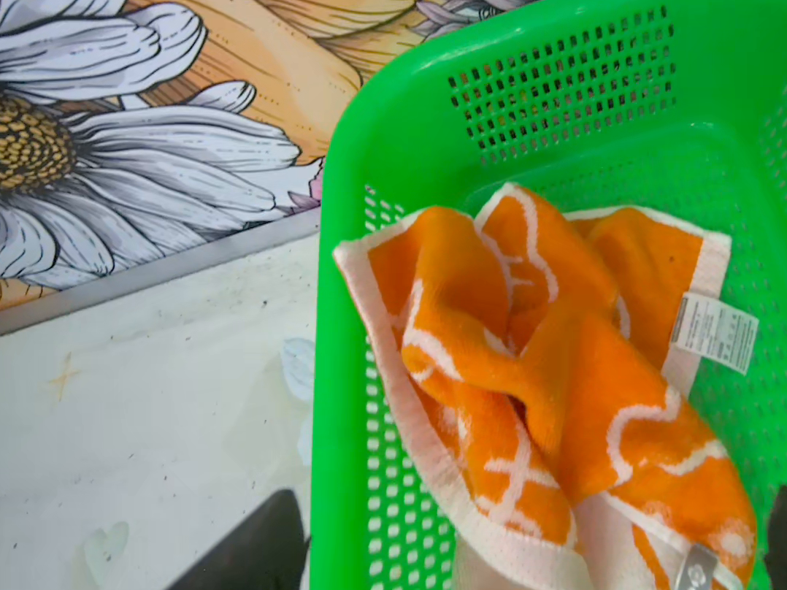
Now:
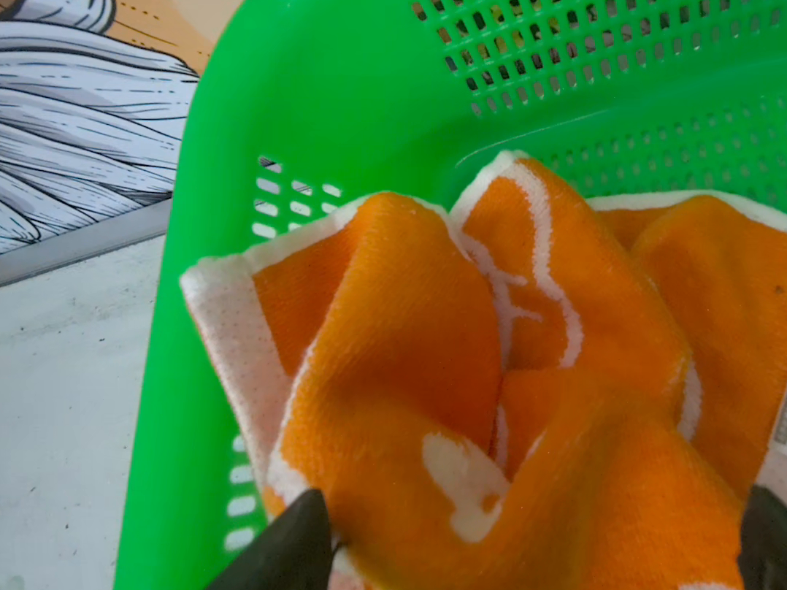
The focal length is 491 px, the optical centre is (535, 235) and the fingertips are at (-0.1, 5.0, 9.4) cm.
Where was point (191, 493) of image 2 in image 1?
[347, 370]
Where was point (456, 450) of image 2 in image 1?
[496, 340]
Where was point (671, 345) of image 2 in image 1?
[608, 285]
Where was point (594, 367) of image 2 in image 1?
[566, 298]
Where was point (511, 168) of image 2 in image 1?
[512, 191]
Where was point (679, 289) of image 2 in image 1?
[613, 262]
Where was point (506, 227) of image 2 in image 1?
[509, 226]
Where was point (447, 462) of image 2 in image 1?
[494, 342]
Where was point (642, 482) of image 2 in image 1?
[594, 352]
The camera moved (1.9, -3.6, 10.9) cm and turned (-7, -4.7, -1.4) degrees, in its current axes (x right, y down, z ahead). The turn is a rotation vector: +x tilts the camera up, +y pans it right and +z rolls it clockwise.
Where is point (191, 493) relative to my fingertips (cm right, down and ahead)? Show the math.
Same point in image 1: (347, 370)
Lens distortion: small
Without the rotation = (347, 370) rotated by (7, 4.7, 1.4) degrees = (394, 301)
Disparity in x = 394 - 191 = 203 px
Pixels from centre = 394 - 535 = -141 px
Depth = (focal length · move right - pixels from centre · move ahead) / disparity = (491 · 1.9 - (-141) · 10.9) / 203 = (932.9 - (-1536.9)) / 203 = 2469.8 / 203 = 12.2 cm
Right of the camera ≈ -8.5 cm
Down from the camera ≈ 6.0 cm
From the fingertips = (right, down, depth) - fingertips = (-8.5, 6.0, 12.2) - (-0.1, 5.0, 9.4) = (-8.4, 1.0, 2.8) cm
Between the fingers? no
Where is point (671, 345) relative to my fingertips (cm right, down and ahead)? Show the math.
Same point in image 1: (608, 285)
Lens distortion: small
Without the rotation = (608, 285) rotated by (7, 4.7, 1.4) degrees = (649, 227)
Disparity in y = 227 - 345 = -118 px
Pixels from centre = 227 - 235 = -8 px
Depth = (focal length · move down - pixels from centre · move ahead) / disparity = (491 · (-3.6) - (-8) · 10.9) / (-118) = (-1767.6 - (-87.2)) / (-118) = -1680.4 / (-118) = 14.2 cm
Right of the camera ≈ 3.9 cm
Down from the camera ≈ 3.0 cm
From the fingertips = (right, down, depth) - fingertips = (3.9, 3.0, 14.2) - (-0.1, 5.0, 9.4) = (4.0, -2.0, 4.8) cm
Between the fingers? no
